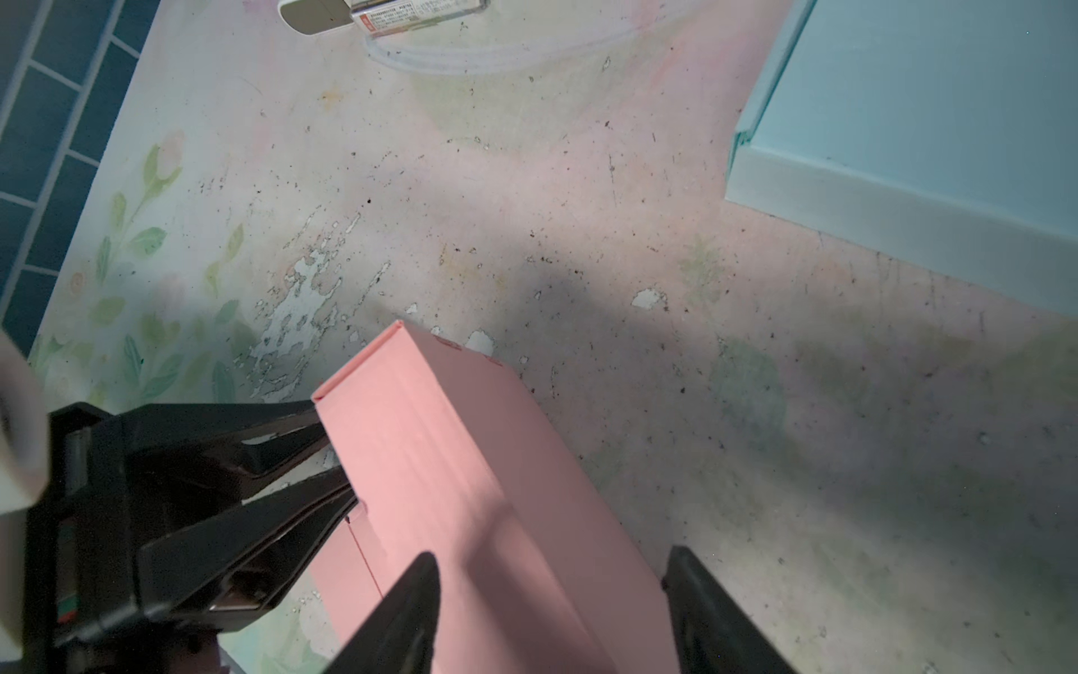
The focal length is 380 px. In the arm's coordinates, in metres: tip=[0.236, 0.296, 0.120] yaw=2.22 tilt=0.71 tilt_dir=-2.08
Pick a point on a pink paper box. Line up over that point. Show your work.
Pink paper box: pixel (473, 487)
Where the gripper would land: (548, 566)
Error right in the picture: about -0.022 m
Error up in the picture: about 0.018 m
Picture right, in the arm's axes = (cos(yaw), sin(yaw)) = (cos(2.22), sin(2.22)) = (-0.605, 0.797)
Picture up, in the arm's axes = (-sin(yaw), cos(yaw)) = (-0.797, -0.605)
Move = error right * picture right + error up * picture up = -0.022 * (-0.605, 0.797) + 0.018 * (-0.797, -0.605) = (-0.001, -0.028) m
Target = tip + move = (0.236, 0.296) + (-0.001, -0.028) = (0.235, 0.268) m
Distance to move = sqrt((-0.001)^2 + (-0.028)^2) = 0.028 m
Already lined up (within 0.02 m)? 0.028 >= 0.02, so no
